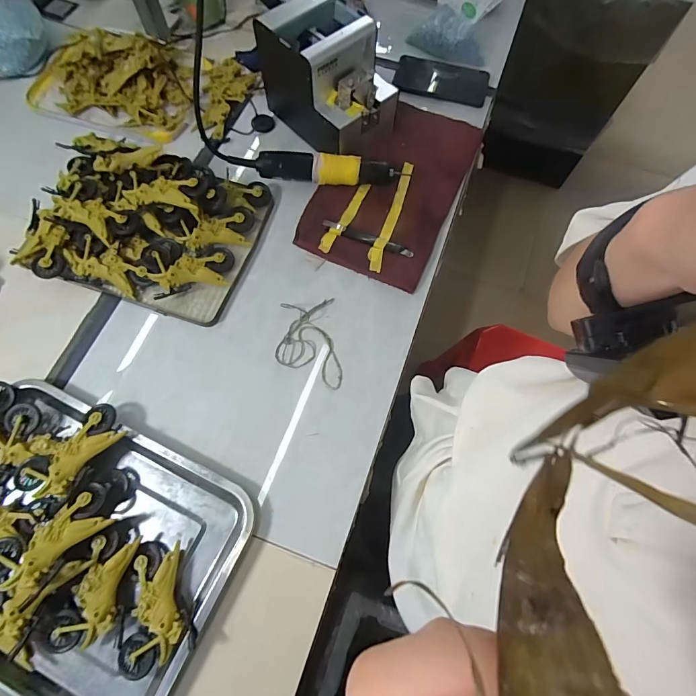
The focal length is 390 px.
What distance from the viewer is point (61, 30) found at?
0.709 metres

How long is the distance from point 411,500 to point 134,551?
0.995 feet

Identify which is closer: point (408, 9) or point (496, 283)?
point (408, 9)

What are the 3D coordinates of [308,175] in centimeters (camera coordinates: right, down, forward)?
(-6.0, -26.2, 58.8)

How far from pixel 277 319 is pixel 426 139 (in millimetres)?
403

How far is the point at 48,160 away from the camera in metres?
0.599

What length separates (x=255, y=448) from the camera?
48.9cm

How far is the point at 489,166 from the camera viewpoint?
1.555 meters

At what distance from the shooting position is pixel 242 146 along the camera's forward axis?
65.2cm

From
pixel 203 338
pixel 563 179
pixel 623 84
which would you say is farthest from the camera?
pixel 563 179

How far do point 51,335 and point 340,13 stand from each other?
0.609 m

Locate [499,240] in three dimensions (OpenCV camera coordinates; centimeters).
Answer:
(58.9, -41.6, 151.0)

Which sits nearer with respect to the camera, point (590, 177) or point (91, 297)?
point (91, 297)

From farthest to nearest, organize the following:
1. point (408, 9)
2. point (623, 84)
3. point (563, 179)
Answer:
point (563, 179) > point (623, 84) > point (408, 9)

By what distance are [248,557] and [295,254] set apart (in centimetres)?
39.9

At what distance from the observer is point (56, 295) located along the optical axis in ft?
1.756

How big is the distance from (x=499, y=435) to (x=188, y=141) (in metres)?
0.649

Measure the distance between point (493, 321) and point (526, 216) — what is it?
0.441m

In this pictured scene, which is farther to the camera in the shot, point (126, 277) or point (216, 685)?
point (126, 277)

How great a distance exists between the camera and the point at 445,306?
1481 millimetres

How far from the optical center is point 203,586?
16.45 inches

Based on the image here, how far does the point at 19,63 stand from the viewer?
0.655m

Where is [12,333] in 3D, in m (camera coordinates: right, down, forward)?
(-0.446, -0.019, 0.517)
